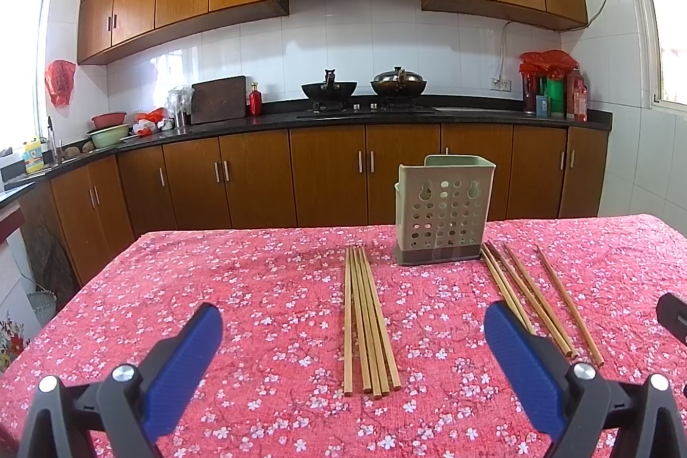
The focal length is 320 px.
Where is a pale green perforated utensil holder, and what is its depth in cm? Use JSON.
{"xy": [442, 213], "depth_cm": 41.0}
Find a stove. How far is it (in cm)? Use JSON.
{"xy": [364, 110], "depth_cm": 159.6}
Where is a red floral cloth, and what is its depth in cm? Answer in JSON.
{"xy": [280, 449], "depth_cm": 18.3}
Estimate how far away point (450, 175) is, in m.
0.39
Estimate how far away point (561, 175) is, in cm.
155.3
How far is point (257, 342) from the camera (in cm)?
29.5
